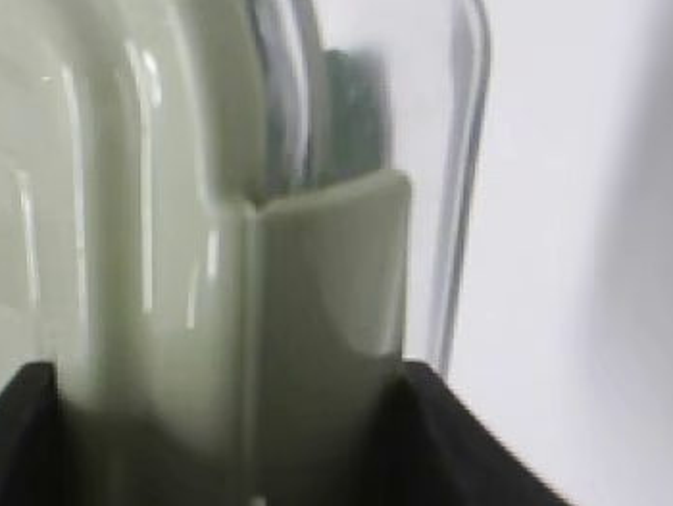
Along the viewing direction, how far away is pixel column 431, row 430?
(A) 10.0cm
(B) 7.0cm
(A) 10.0cm
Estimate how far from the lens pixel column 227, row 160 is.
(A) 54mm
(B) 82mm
(B) 82mm
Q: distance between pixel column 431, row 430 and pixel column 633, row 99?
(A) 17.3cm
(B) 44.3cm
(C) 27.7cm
(A) 17.3cm
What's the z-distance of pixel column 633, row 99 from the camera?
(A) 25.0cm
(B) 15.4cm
(A) 25.0cm
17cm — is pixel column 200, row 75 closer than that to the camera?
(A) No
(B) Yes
(B) Yes
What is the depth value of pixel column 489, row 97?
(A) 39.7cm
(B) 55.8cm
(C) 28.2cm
(C) 28.2cm
